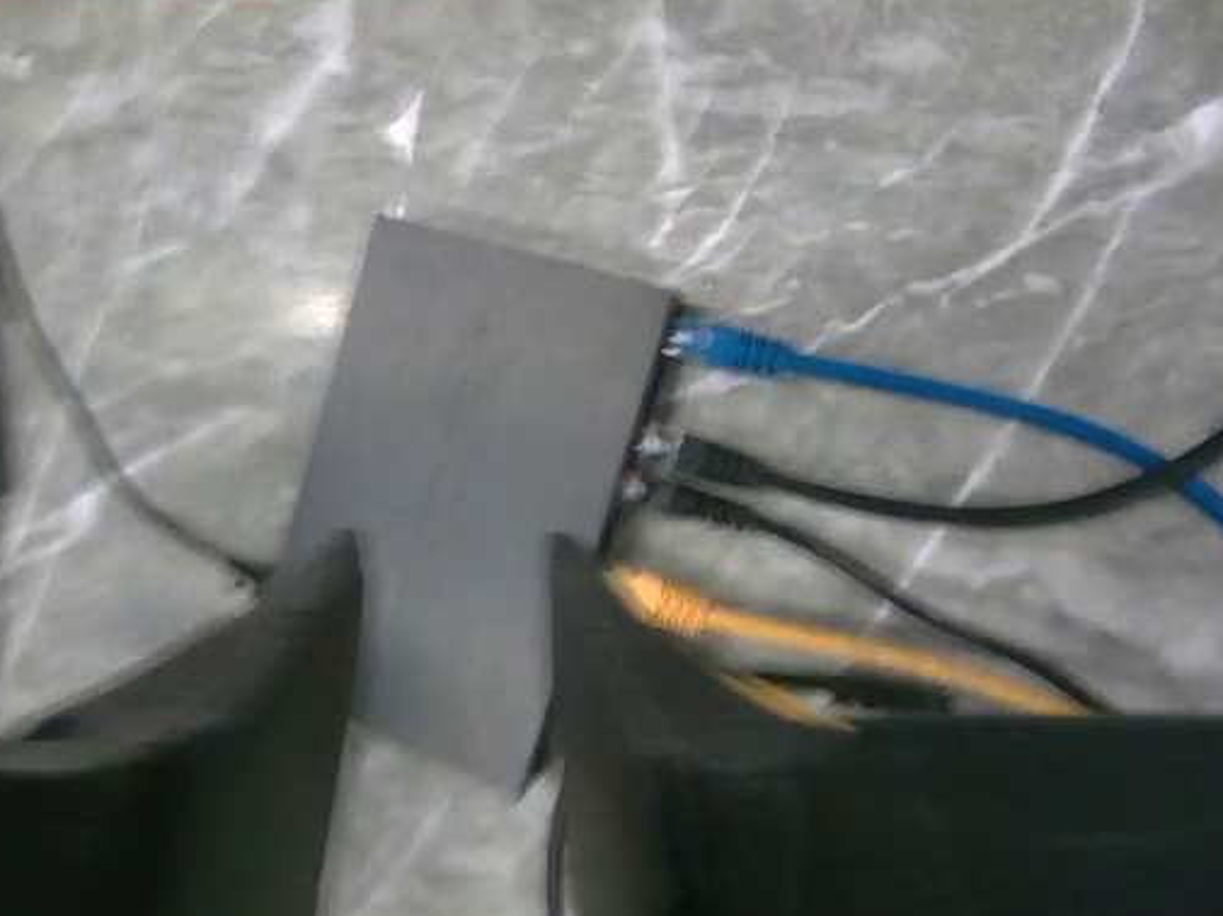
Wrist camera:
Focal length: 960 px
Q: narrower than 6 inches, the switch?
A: yes
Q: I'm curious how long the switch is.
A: ~6.1 inches
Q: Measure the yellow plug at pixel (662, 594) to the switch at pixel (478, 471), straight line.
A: ~2.6 inches
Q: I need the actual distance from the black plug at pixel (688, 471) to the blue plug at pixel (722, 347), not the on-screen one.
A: ~1.4 inches
